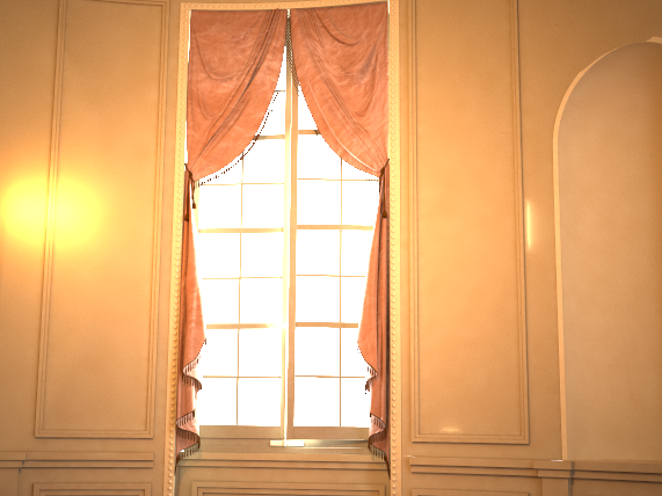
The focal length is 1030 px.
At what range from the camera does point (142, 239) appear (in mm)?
6400

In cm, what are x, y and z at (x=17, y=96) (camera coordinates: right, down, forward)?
(-194, -94, 633)

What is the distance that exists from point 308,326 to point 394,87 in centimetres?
158

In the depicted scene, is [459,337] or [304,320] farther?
[304,320]

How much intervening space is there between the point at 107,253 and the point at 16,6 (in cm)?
167

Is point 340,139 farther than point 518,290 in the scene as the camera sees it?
Yes

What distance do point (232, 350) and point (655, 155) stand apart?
2825mm

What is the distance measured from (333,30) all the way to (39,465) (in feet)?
10.6

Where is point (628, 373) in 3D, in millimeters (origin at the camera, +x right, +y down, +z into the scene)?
(1674, 707, 5825)

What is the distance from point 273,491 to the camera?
635cm

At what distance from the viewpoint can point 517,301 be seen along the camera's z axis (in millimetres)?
5881

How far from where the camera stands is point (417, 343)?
6.10m

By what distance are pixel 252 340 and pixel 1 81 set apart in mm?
2241

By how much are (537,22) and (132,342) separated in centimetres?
310

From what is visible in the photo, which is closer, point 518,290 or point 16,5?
point 518,290

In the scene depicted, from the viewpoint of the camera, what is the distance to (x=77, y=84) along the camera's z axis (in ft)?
21.2

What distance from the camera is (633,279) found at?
5.91 metres

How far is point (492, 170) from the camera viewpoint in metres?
6.08

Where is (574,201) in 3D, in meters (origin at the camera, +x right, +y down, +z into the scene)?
(1.39, -0.27, 5.92)

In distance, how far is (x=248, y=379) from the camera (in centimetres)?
650

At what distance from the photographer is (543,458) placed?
18.6 ft
